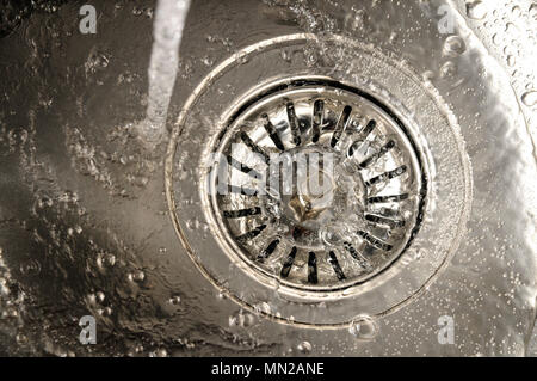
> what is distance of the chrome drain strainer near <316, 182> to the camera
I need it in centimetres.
about 37.2 centimetres
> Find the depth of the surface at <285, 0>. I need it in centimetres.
about 36.5 centimetres
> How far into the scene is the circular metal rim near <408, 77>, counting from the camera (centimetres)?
about 36.3 centimetres
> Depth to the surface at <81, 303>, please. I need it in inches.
about 14.0 inches
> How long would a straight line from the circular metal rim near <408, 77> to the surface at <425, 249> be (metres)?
about 0.063 metres
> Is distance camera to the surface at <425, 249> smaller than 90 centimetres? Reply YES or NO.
YES
